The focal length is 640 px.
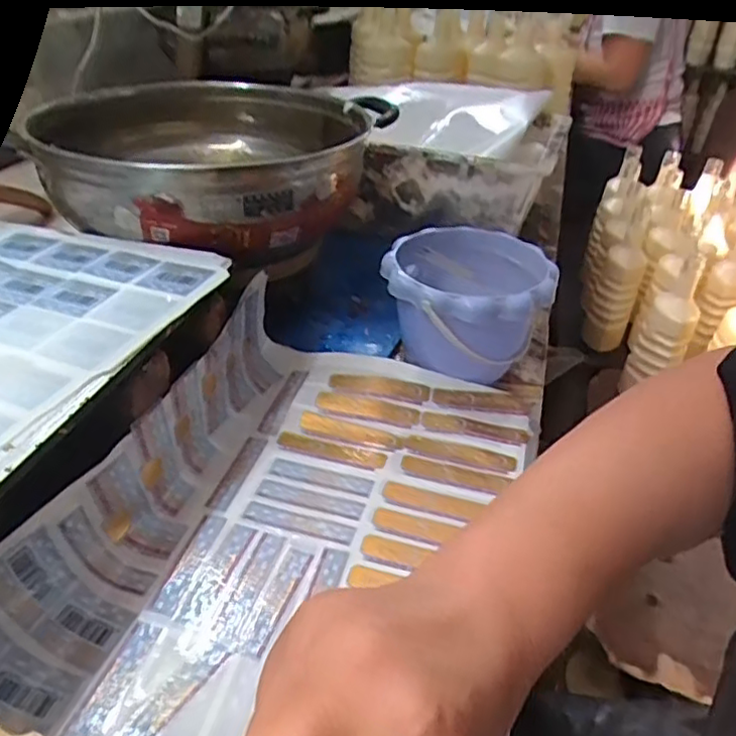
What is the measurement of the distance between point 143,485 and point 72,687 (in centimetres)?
13.1

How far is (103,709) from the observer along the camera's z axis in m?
0.357

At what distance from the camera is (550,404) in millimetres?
1129

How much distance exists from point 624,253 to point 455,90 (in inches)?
15.97

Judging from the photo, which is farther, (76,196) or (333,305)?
(333,305)

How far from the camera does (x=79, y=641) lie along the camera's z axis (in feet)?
1.259

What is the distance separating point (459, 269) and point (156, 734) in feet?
1.528

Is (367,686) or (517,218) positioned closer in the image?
(367,686)

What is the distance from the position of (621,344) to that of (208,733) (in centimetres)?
108.4

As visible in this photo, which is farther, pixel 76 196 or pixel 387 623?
pixel 76 196

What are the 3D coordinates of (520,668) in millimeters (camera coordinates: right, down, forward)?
(57, 112, 240)

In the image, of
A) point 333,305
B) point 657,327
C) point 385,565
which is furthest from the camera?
point 657,327

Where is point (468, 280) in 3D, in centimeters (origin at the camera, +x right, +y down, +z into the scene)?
(10.0, -8.7, 63.8)

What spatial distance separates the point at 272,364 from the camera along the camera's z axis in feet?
1.992

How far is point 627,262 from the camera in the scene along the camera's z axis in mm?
1109

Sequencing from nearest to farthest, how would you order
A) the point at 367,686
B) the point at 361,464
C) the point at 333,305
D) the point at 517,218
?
the point at 367,686 → the point at 361,464 → the point at 333,305 → the point at 517,218

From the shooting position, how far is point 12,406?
37.0 cm

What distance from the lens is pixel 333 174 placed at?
58.2cm

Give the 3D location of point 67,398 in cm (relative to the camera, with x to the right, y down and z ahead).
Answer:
(-17.7, 1.8, 37.8)

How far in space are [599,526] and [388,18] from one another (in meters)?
1.036

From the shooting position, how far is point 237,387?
56.8 centimetres

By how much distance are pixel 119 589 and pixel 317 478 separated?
0.535 ft

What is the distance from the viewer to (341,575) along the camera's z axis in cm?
43.7
